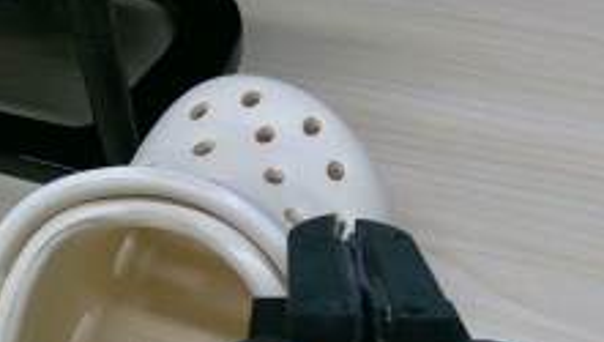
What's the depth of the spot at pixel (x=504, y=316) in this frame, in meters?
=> 0.225 m.
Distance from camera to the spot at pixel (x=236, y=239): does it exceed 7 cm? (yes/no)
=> Yes.
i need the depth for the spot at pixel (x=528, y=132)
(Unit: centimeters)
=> 31.6 cm.
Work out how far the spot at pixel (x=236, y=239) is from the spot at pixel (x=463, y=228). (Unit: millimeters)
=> 170 mm.
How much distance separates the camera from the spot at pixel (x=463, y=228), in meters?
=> 0.261 m.
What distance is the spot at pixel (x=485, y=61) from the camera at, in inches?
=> 14.5 in.
